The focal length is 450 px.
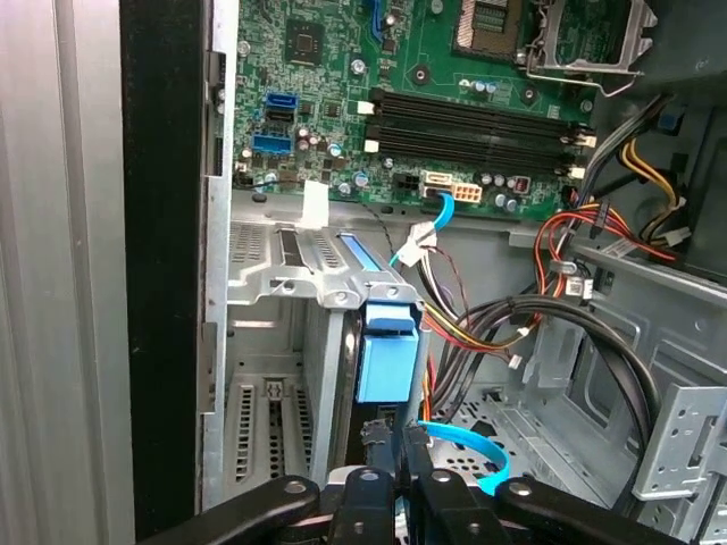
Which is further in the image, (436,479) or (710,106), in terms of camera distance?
(710,106)

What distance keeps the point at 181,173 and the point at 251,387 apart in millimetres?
220

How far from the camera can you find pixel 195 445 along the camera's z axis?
0.14m

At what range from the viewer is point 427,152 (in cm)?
28.8

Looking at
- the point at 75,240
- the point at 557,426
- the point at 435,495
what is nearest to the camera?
the point at 435,495

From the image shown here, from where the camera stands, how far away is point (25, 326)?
11.45 inches

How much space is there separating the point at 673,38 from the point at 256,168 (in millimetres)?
256

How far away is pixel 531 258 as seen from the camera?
1.139 feet

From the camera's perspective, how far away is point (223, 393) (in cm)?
14.9

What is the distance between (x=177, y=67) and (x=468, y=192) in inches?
8.55

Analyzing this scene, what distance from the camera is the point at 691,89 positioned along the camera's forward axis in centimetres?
27.8

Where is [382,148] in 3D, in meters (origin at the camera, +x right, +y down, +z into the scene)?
(0.012, -0.081, 0.280)

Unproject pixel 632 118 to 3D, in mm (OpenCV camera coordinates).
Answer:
(184, -110, 305)

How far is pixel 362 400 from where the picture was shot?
0.17 meters

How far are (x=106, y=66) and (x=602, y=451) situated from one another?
1.248 ft

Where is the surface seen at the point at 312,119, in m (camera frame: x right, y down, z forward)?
(-0.031, -0.096, 0.272)

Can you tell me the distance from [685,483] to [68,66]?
0.40m

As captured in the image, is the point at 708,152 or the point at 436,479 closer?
the point at 436,479

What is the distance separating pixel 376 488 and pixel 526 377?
9.15 inches

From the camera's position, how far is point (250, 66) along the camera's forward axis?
0.26 meters

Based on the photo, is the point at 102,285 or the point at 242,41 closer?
the point at 242,41

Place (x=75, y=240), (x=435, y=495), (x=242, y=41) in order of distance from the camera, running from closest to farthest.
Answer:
(x=435, y=495)
(x=242, y=41)
(x=75, y=240)

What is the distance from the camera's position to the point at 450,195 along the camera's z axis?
0.894ft
